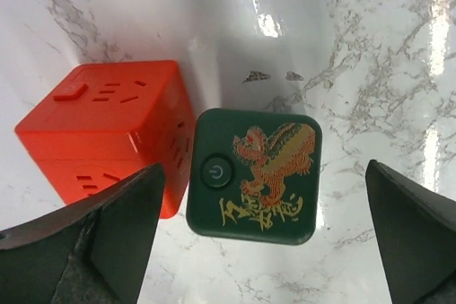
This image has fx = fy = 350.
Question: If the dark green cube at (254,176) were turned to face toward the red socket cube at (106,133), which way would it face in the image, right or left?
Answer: left

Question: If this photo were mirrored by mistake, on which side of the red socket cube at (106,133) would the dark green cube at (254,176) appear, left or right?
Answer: left

